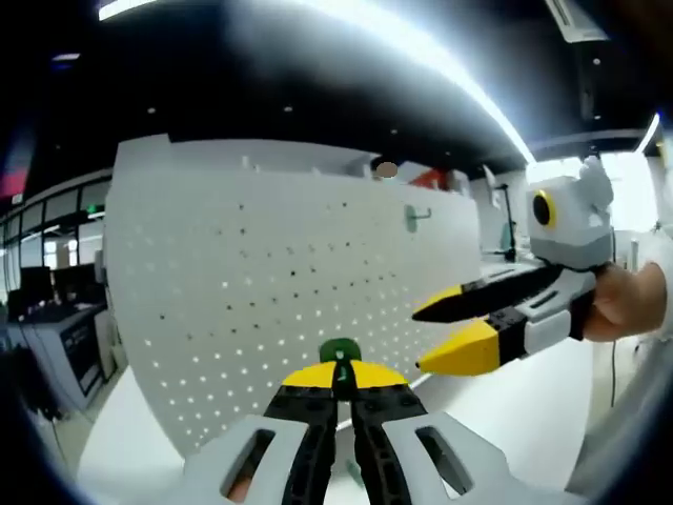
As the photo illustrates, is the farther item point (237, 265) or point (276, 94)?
point (276, 94)

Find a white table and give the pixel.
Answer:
(526, 411)

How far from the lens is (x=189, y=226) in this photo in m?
0.19

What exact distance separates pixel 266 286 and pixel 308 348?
3.71 inches

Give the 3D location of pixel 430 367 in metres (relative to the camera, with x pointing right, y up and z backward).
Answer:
(0.053, -0.064, -0.111)

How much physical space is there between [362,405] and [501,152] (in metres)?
5.24

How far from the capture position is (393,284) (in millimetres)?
332

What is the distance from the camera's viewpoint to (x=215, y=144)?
2234 millimetres

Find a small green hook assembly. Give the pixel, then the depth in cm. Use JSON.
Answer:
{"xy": [340, 350], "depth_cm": 11.5}

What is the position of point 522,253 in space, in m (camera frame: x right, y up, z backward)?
(2.523, 0.057, -2.333)

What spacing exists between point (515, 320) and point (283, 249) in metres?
0.23

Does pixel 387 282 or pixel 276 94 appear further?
pixel 276 94

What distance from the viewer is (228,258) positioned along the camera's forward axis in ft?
0.69

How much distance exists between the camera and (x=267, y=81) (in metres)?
1.61

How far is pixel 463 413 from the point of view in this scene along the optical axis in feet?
0.83

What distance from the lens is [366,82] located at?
184.4cm

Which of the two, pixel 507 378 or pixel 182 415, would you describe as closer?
pixel 182 415

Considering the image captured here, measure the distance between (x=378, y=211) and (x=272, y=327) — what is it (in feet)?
0.69

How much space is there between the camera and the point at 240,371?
21.2cm

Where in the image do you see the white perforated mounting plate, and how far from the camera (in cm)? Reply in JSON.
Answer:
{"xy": [242, 284], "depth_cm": 21.9}
